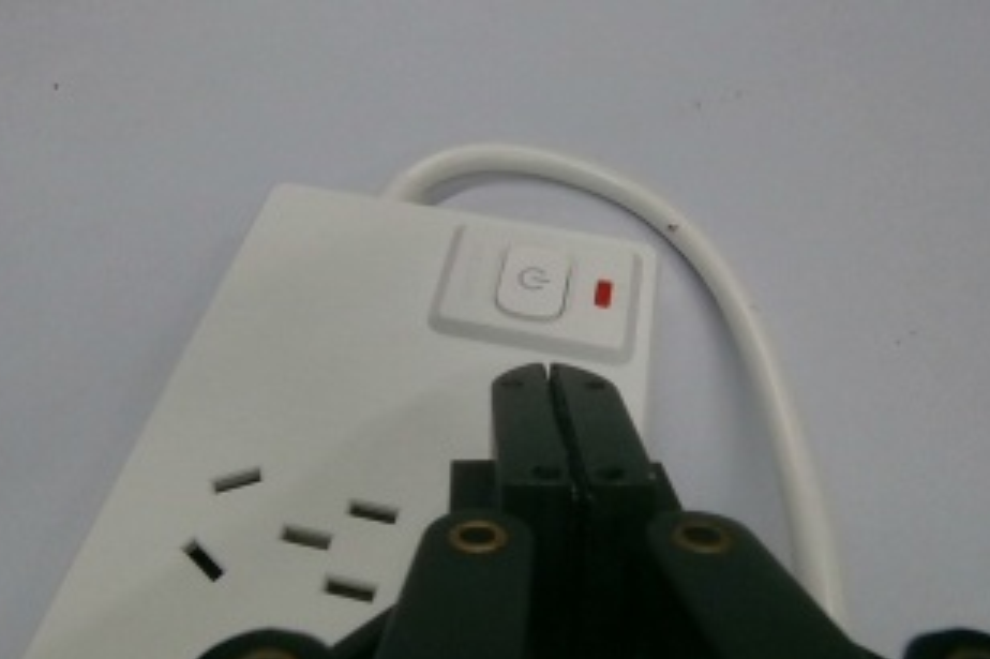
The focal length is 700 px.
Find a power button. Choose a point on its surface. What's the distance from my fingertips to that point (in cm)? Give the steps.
Where the fingertips would meet: pixel (535, 432), depth ≈ 11.4 cm
Power button: pixel (535, 278), depth ≈ 13.8 cm
Forward = object depth - fingertip depth = 13.8 - 11.4 = 2.4 cm
Right of the fingertips ≈ 0.2 cm
Down from the fingertips ≈ -2.9 cm
Distance = √(forward² + right² + down²) = √(2.4² + 0.2² + (-2.9)²) = 3.8 cm
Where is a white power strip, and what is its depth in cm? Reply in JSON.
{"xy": [387, 300], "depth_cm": 13.6}
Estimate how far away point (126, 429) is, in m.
0.15
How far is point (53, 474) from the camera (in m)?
0.14
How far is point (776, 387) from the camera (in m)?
0.15
